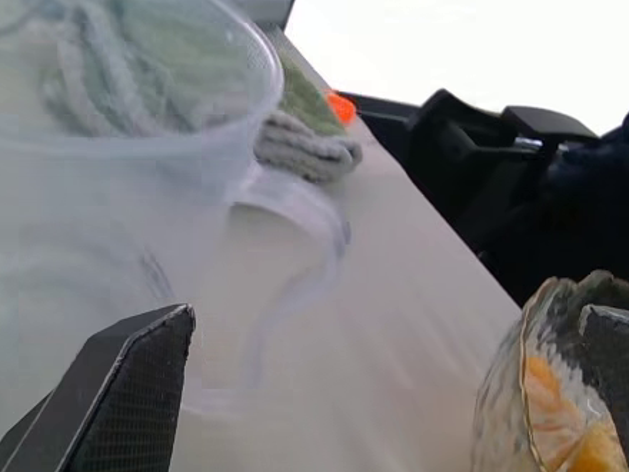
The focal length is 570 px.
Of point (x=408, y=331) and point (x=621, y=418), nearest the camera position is point (x=621, y=418).
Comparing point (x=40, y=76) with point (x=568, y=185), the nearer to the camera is point (x=40, y=76).
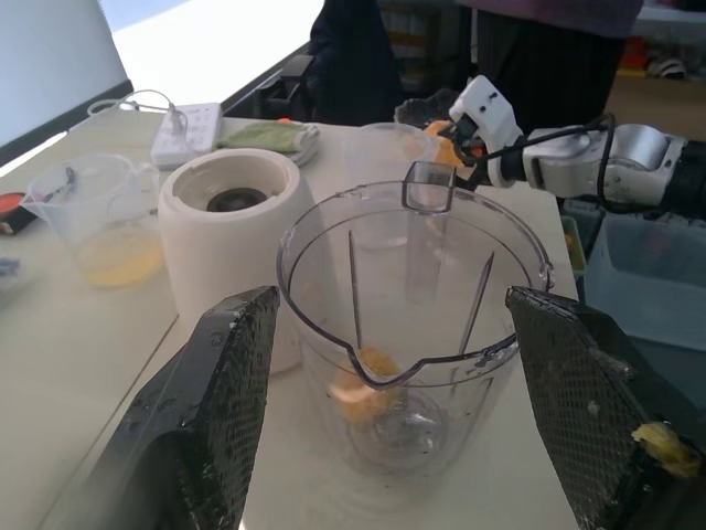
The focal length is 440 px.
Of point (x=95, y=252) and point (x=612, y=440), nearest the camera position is point (x=612, y=440).
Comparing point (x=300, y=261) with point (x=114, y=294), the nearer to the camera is point (x=300, y=261).
